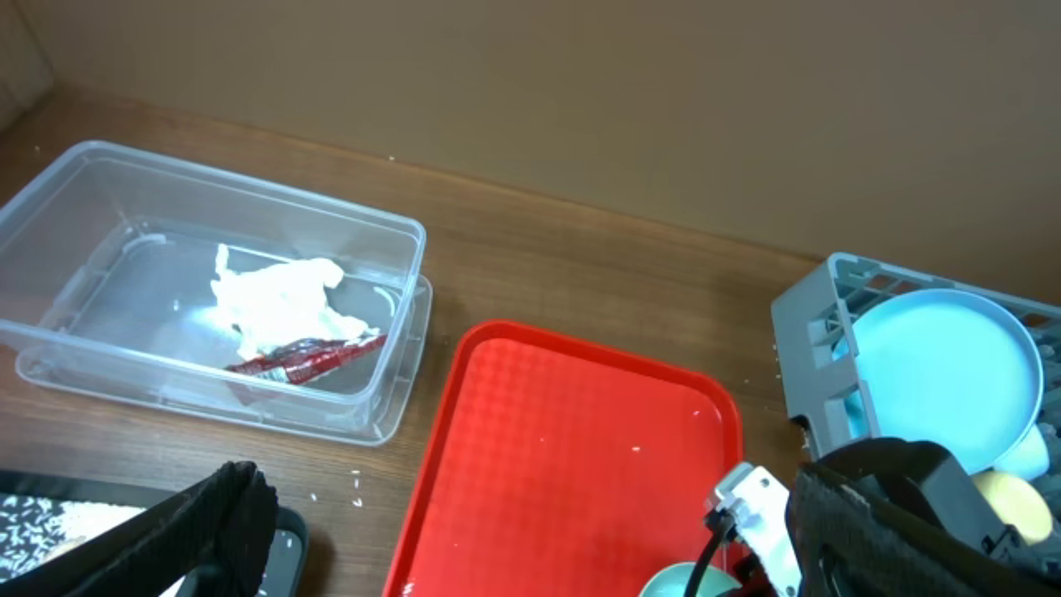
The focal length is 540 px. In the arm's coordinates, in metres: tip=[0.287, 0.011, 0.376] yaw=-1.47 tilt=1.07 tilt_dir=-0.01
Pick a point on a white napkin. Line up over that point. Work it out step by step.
White napkin: pixel (272, 297)
Where the gripper would land: below the image
Error right in the image ≈ -0.163 m
Error up in the image ≈ 0.239 m
Image right, in the arm's axes = (cos(yaw), sin(yaw)) = (cos(-1.47), sin(-1.47)) = (0.101, -0.995)
Image up, in the arm's axes = (-sin(yaw), cos(yaw)) = (0.995, 0.101)
Move = error right × image right + error up × image up = -0.163 × (0.101, -0.995) + 0.239 × (0.995, 0.101) = (0.221, 0.186) m
New position = tip + move = (0.287, 0.011) + (0.221, 0.186) = (0.508, 0.197) m
Distance to move = √(0.221² + 0.186²) = 0.289 m
Lined up to begin with (within 0.02 m)? 0.289 ≥ 0.02, so no
